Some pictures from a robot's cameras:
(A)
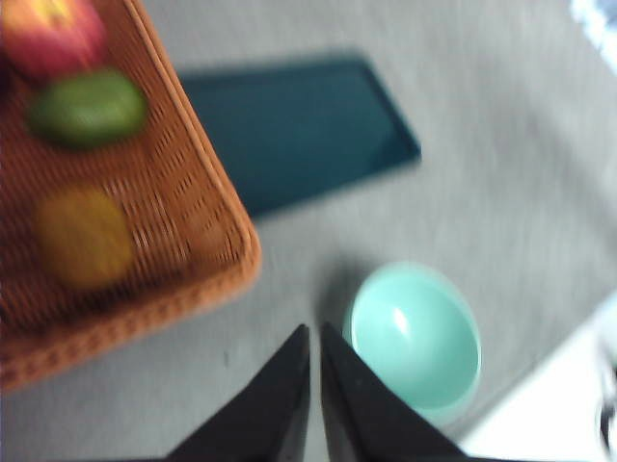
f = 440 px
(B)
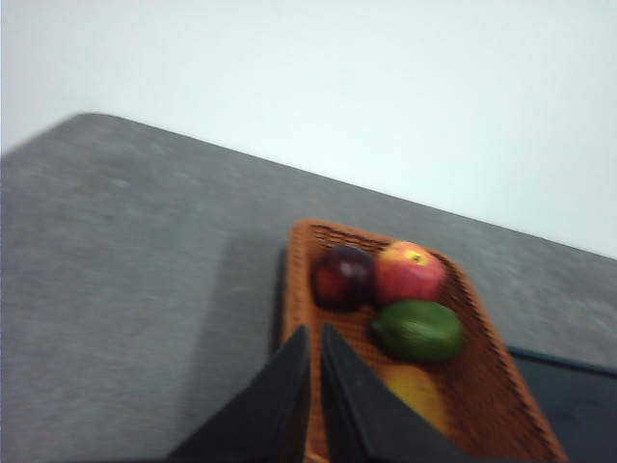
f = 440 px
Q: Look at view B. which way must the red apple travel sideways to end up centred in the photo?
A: left
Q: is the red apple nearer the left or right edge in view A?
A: left
